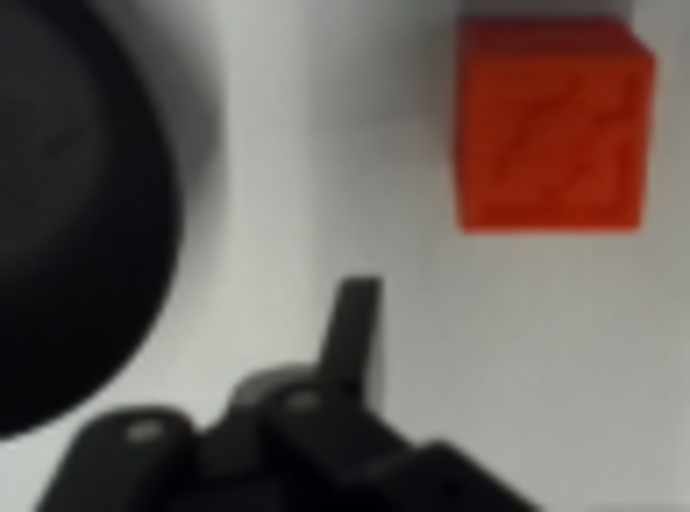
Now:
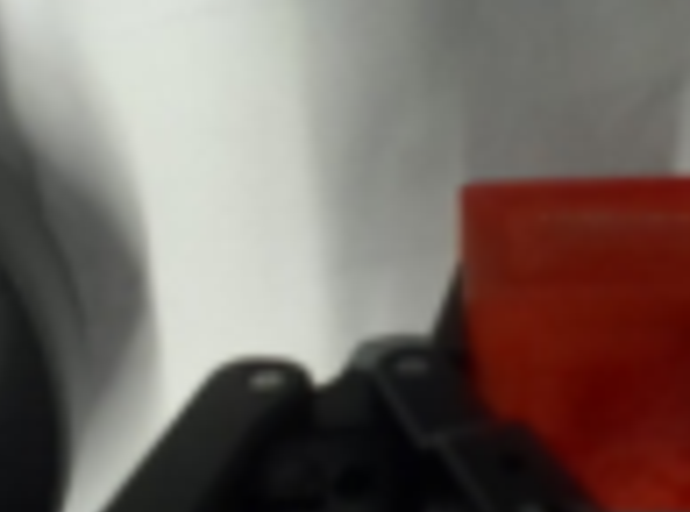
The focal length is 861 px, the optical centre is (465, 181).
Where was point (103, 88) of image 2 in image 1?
out of view
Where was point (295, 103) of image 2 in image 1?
out of view
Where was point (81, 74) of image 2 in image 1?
out of view
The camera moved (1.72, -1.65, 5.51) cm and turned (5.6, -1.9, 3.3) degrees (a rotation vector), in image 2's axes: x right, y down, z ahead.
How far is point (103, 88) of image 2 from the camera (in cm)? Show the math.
Same point in image 1: out of view, so can't triangulate
Estimated depth ≈ 23.5 cm
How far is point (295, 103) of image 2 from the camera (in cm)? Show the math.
Same point in image 1: out of view, so can't triangulate
Estimated depth ≈ 23.7 cm
